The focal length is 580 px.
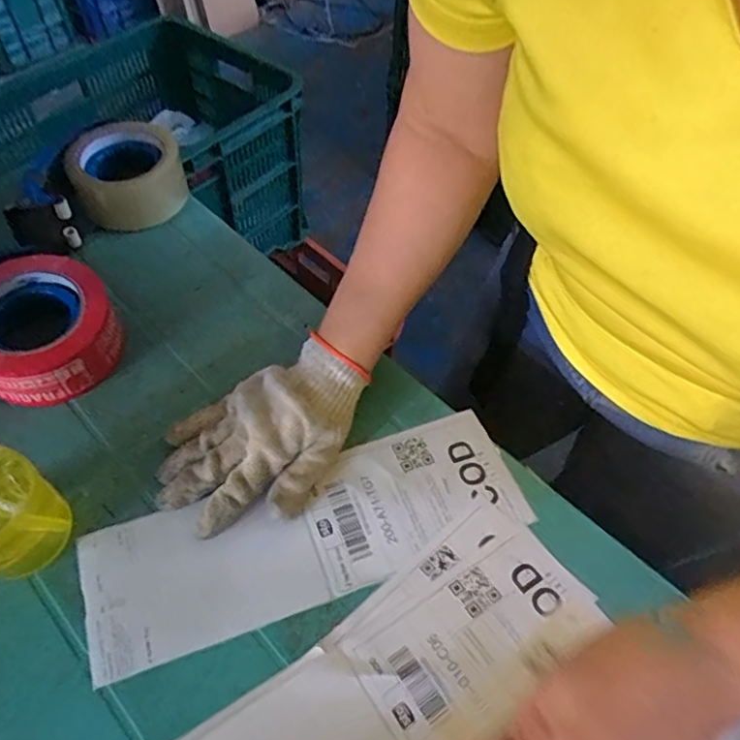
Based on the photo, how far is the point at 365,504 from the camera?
16.04 inches

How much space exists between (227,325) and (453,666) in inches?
12.86

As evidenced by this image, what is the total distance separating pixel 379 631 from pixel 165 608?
0.139 meters

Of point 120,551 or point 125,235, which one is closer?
point 120,551

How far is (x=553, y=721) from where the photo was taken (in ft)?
0.734

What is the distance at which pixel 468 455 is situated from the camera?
1.430 ft

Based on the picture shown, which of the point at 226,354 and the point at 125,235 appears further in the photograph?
the point at 125,235

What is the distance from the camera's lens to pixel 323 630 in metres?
0.357

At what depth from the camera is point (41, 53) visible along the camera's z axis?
6.704ft

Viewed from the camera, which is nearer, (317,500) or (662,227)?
(662,227)

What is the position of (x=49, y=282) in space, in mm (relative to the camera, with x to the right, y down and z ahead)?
(-255, -69, 454)

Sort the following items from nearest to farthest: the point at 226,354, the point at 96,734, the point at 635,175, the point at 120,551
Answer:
the point at 635,175 → the point at 96,734 → the point at 120,551 → the point at 226,354

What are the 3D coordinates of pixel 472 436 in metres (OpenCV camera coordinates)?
(0.078, 0.052, 0.445)

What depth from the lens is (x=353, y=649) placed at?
34.6 centimetres

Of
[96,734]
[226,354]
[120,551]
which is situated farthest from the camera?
[226,354]

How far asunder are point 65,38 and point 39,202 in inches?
87.48

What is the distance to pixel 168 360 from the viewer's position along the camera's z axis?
47.5 centimetres

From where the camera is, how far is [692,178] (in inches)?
8.64

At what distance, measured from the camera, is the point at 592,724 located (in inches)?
8.57

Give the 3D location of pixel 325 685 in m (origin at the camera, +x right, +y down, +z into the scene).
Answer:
(-0.027, 0.189, 0.334)

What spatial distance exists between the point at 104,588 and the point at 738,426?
423 mm

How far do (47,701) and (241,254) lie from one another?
0.389m

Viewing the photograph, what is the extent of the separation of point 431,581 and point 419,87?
0.314 meters
